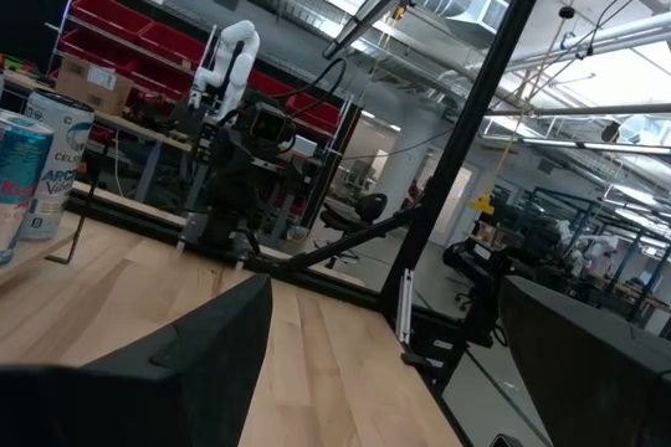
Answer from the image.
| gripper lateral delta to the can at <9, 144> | left 29.7 centimetres |
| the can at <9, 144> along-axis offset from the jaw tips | 23.2 centimetres |
